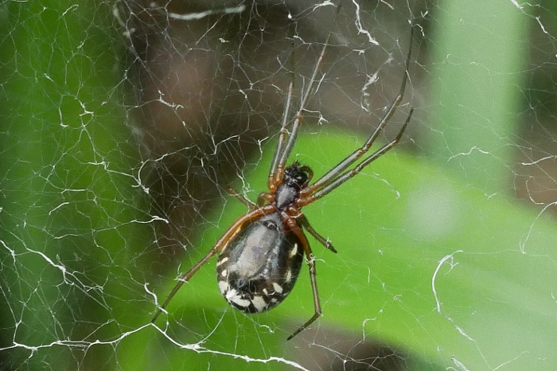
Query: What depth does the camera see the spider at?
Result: 0.030 m.
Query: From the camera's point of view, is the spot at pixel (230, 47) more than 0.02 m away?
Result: Yes.
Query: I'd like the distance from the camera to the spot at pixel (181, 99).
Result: 0.033 m.
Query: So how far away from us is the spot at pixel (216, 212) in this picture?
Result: 0.031 m.
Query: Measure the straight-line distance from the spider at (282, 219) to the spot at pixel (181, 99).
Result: 0.008 m.
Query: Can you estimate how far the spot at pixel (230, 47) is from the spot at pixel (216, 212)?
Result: 0.008 m.
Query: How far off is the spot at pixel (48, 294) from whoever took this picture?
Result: 0.033 m.
